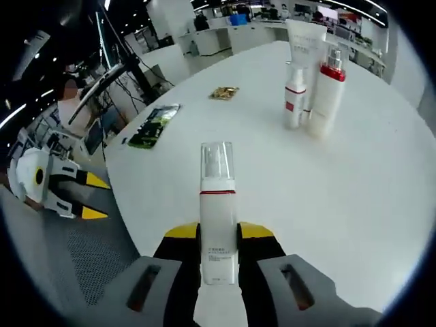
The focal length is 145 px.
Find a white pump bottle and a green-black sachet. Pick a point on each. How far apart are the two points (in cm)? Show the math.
White pump bottle: at (218, 225), depth ≈ 10.0 cm
Green-black sachet: at (153, 124), depth ≈ 34.5 cm
Difference in the image plane ≈ 22.5 cm
Depth difference = 34.5 - 10.0 = 24.5 cm
Total distance = √(difference in the image plane² + depth difference²) = √(22.5² + 24.5²) = 33.3 cm
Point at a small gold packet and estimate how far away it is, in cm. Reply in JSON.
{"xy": [223, 92], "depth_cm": 35.3}
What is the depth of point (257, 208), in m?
0.18
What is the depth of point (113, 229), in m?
0.20
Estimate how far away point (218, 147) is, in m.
0.12
